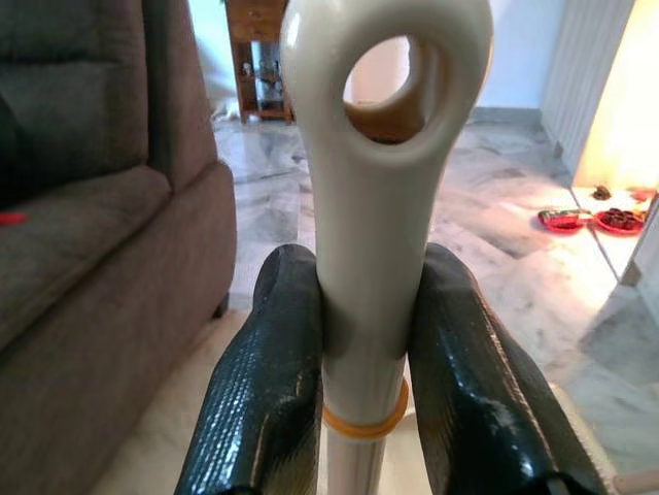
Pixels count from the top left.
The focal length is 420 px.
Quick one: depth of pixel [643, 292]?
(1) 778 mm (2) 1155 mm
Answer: 2
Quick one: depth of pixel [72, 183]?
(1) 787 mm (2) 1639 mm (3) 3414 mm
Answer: 1
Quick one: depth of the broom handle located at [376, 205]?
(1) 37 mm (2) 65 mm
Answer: 2
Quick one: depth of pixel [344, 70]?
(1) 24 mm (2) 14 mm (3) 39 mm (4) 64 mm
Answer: 4
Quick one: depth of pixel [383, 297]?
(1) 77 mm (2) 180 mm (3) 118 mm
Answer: 1
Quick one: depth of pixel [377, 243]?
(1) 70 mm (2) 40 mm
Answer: 1
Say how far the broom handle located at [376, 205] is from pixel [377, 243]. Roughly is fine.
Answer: 8 mm
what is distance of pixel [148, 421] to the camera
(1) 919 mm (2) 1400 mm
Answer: 1
